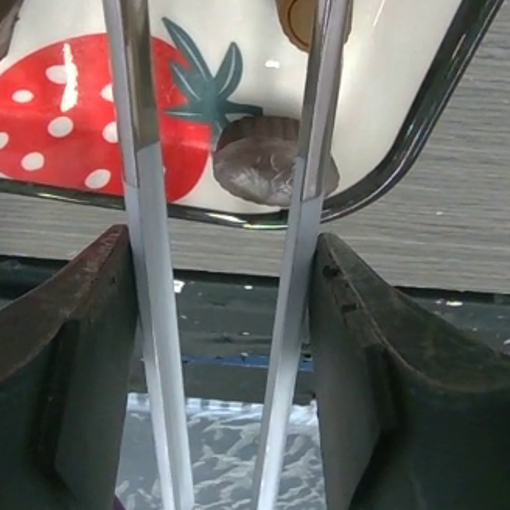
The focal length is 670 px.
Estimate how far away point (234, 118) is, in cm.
20.2
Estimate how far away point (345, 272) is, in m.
0.115
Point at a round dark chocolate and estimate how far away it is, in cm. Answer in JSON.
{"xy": [255, 153], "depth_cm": 19.0}
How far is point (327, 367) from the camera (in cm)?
11.5
